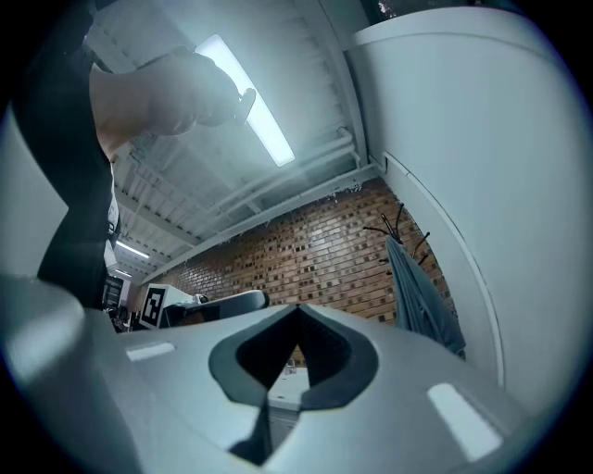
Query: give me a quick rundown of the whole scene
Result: It's a fisheye view from a gripper indoors, looking up past dark jaws toward a brick wall and a pale ceiling with long lights and pipes. Someone's arm reaches in at the upper left, and a blue-grey garment hangs from a coat rack on the right. A large pale surface fills the right side.
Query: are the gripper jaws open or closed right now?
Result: They look closed, with the tips meeting and a small gap left behind them.
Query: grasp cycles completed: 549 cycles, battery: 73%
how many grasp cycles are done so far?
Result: 549 grasp cycles are done.
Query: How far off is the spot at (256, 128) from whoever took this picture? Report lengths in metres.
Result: About 0.906 meters.
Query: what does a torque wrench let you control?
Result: It lets you control how tightly a bolt or nut is turned by applying a set torque.
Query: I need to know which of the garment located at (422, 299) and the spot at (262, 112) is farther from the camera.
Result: The spot at (262, 112).
